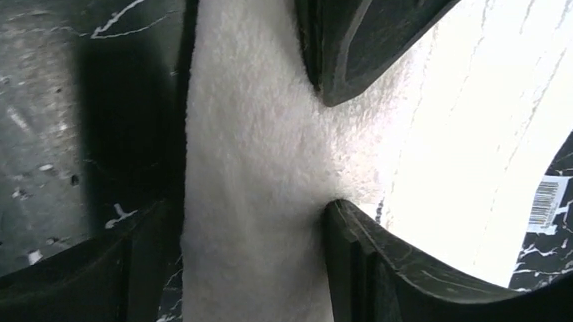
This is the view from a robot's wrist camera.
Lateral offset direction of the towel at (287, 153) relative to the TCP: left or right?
Right!
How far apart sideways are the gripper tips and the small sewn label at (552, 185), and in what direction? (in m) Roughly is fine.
It's 0.14 meters right.
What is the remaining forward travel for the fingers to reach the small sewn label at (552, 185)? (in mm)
It's 37 millimeters.
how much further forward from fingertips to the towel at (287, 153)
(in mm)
Close to 6 millimeters.
